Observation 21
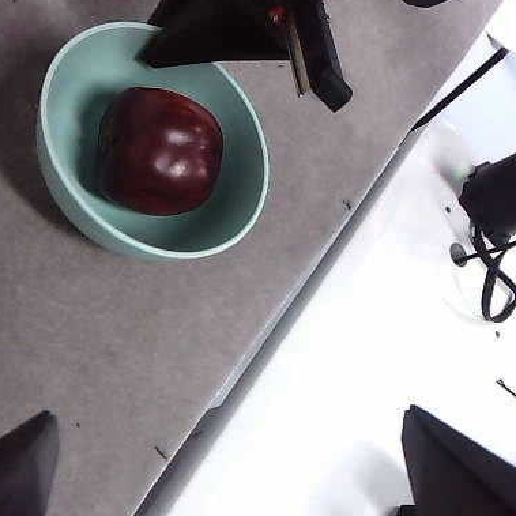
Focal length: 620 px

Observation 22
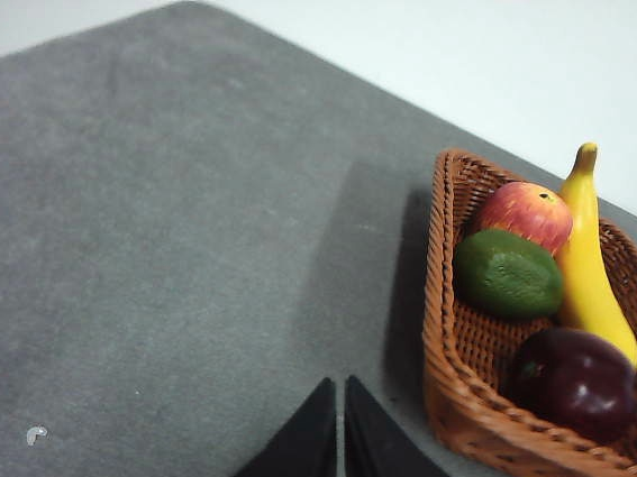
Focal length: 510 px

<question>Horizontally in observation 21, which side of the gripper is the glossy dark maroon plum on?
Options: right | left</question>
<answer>left</answer>
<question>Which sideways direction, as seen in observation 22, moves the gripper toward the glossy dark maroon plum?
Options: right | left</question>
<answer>right</answer>
